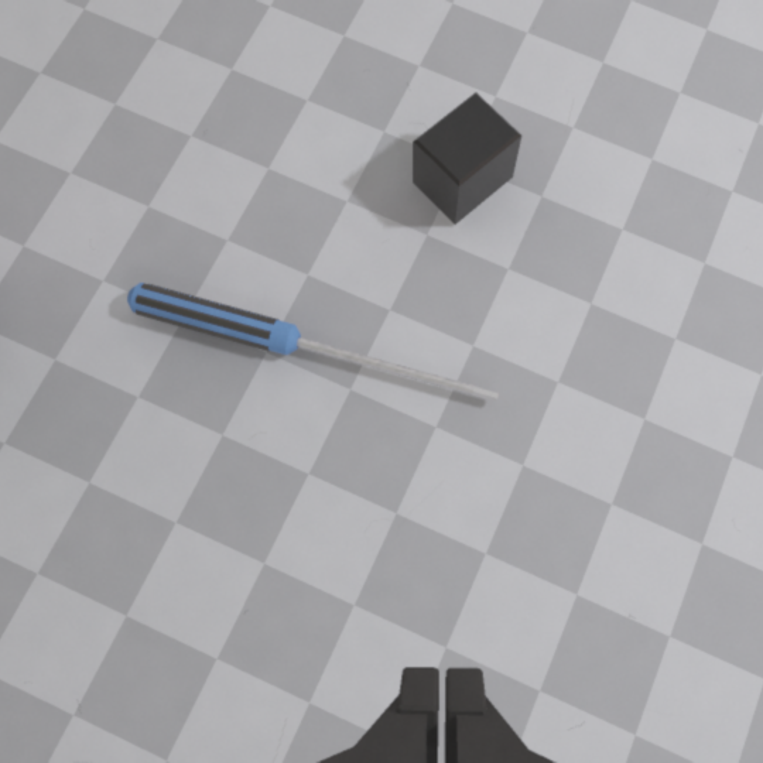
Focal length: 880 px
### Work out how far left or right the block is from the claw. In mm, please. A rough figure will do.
right by 8

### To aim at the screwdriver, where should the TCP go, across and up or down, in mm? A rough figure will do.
left by 71 and up by 64

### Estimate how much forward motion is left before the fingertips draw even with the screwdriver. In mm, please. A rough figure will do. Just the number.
211

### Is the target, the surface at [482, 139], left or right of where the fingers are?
right

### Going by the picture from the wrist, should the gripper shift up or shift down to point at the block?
up

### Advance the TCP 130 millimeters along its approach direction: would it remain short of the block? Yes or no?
yes

